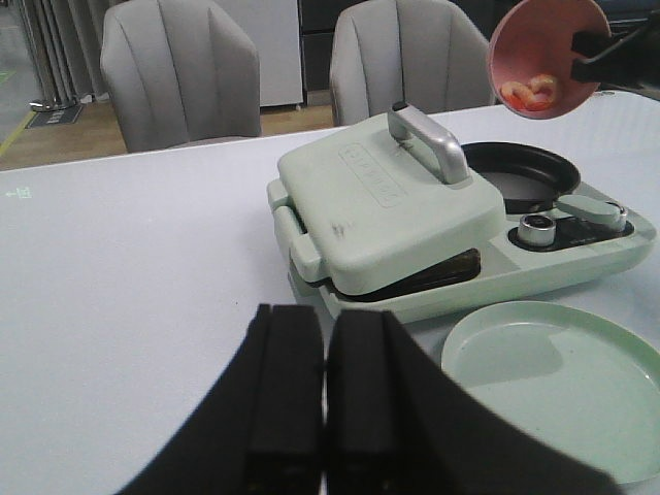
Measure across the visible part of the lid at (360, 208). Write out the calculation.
Physical size ≈ 18.0 cm
Edge pixels: (287, 240), (465, 164)
Size in pixels = √((465 − 287)² + (240 − 164)²) = 194 px
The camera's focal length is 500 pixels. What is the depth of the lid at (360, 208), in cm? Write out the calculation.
Distance from the camera = focal length × physical size / size in pixels = 500 × 18.0 / 194 = 46.4 cm
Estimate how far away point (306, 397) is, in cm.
8.1
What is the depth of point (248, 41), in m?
1.64
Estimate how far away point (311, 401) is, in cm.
8.1
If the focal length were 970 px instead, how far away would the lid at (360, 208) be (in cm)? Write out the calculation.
Distance from the camera = focal length × physical size / size in pixels = 970 × 18.0 / 194 = 90.0 cm
